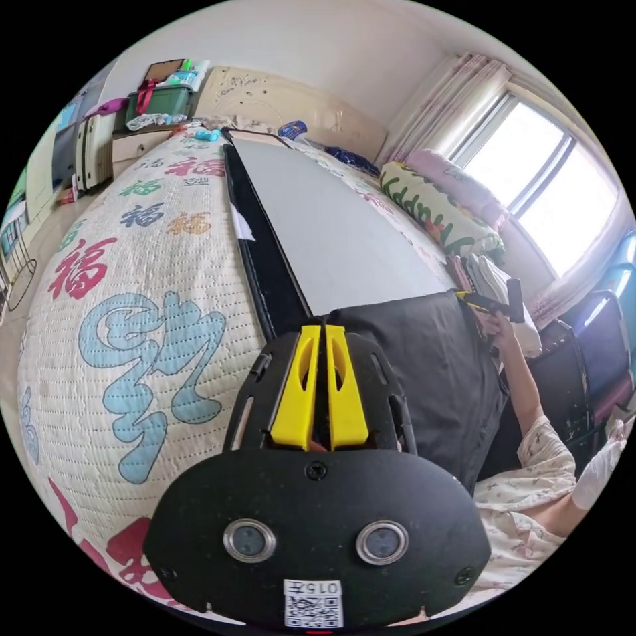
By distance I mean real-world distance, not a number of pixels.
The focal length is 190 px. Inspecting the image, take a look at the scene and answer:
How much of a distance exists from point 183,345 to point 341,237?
460mm

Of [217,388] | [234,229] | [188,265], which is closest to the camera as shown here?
[217,388]

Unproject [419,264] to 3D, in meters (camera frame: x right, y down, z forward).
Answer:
(0.407, -0.217, 0.679)

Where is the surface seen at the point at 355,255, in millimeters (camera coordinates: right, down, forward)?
(96, -163, 470)

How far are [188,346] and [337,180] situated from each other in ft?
3.94

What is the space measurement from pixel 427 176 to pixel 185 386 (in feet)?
7.37

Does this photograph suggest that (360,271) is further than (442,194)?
No

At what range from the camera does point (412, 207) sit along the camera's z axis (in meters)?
1.39

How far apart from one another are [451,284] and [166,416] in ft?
3.72

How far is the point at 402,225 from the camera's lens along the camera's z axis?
3.320 feet

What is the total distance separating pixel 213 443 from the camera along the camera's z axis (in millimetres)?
164

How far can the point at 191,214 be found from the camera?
32.7 centimetres

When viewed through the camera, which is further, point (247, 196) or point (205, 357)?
point (247, 196)

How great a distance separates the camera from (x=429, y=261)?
0.83 m

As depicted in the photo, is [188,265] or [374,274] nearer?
[188,265]

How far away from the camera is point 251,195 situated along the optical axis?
45.2 centimetres

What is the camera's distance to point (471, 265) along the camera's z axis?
32.73 inches

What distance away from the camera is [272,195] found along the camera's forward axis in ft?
1.62

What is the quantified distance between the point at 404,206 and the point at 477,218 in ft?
2.17

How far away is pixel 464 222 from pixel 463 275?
0.62 meters

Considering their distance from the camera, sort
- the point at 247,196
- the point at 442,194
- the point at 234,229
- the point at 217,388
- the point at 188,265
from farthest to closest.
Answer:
the point at 442,194 > the point at 247,196 > the point at 234,229 > the point at 188,265 > the point at 217,388

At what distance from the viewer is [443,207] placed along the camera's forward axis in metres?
1.19

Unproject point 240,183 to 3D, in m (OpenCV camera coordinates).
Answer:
(-0.243, -0.420, 0.477)
